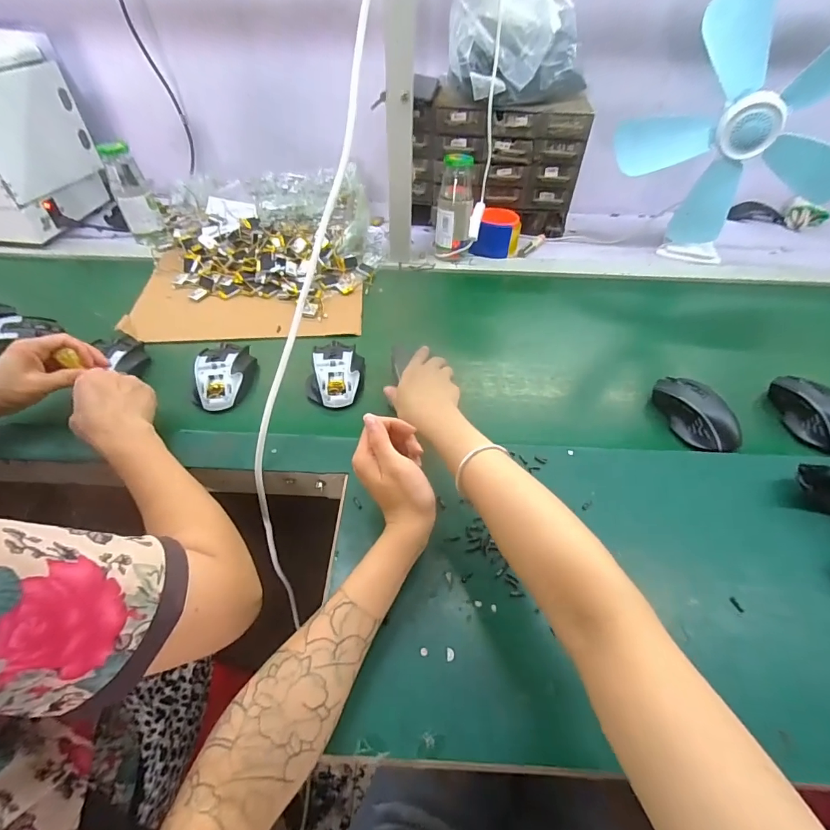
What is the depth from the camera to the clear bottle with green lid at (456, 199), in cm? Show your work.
Opposite edges: (461, 153), (447, 258)
Actual size parallel to the image plane ≈ 18.1 cm
Size in pixels = √((461 − 447)² + (258 − 153)²) = 106 px
Focal length ≈ 440 px
Distance from the camera = focal length × actual size / size in pixels = 440 × 18.1 / 106 = 75.1 cm
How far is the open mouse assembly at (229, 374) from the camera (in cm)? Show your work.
Opposite edges: (224, 343), (224, 412)
Actual size parallel to the image plane ≈ 9.1 cm
Size in pixels = 412 − 343 = 69 px
Distance from the camera = focal length × actual size / size in pixels = 440 × 9.1 / 69 = 58.0 cm
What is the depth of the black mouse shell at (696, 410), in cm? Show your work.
Opposite edges: (660, 378), (734, 452)
Actual size parallel to the image plane ≈ 12.9 cm
Size in pixels = √((734 − 660)² + (452 − 378)²) = 105 px
Distance from the camera = focal length × actual size / size in pixels = 440 × 12.9 / 105 = 54.1 cm
